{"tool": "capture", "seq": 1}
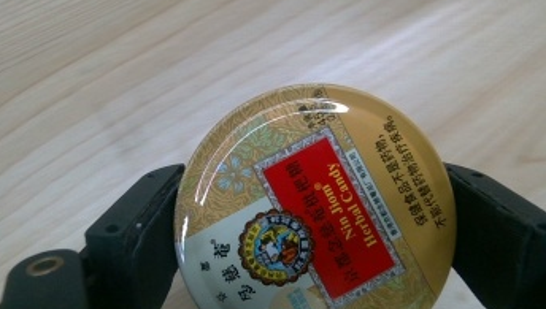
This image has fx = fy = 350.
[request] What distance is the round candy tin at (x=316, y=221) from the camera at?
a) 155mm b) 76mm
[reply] b
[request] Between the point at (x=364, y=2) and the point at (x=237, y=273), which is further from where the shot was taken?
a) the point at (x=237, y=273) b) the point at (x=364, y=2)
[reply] b
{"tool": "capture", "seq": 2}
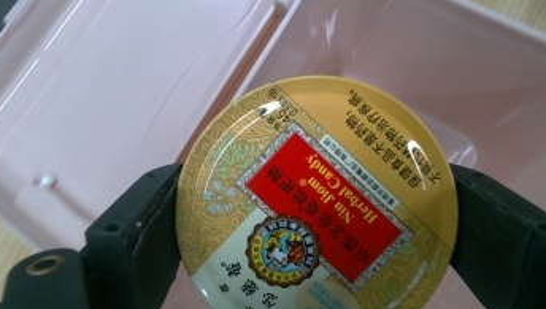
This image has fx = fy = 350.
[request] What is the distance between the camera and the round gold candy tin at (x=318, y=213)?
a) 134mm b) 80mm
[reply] b
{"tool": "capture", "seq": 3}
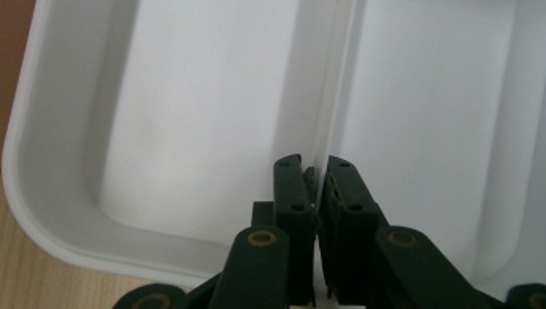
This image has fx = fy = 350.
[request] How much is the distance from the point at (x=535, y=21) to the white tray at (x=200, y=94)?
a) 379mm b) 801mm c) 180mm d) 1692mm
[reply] c
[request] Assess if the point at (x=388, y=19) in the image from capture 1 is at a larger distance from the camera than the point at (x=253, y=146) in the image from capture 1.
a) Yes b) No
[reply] a
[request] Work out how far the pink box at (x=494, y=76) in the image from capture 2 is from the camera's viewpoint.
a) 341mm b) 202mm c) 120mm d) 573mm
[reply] b
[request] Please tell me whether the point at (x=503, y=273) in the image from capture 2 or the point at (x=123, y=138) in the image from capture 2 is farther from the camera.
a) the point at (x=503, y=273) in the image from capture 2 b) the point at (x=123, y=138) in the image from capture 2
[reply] b
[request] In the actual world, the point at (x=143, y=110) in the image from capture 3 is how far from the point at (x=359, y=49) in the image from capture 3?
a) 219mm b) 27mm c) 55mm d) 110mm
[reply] d
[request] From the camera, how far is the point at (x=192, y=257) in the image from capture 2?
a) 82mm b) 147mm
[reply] a
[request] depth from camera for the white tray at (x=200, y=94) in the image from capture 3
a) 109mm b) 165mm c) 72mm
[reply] b
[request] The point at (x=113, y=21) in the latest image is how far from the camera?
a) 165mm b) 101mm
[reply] a
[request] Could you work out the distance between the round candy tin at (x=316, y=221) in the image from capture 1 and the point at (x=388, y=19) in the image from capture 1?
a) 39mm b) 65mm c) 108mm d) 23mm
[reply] c
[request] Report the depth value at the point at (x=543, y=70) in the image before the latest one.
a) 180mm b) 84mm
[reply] a
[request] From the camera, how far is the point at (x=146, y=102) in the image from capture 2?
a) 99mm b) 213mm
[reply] b
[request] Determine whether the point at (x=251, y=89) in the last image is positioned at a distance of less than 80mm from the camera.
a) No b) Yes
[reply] a
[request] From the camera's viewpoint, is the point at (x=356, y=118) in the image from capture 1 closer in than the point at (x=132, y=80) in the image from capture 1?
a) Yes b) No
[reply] a
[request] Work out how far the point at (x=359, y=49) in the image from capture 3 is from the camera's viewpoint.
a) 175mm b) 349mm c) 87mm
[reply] a
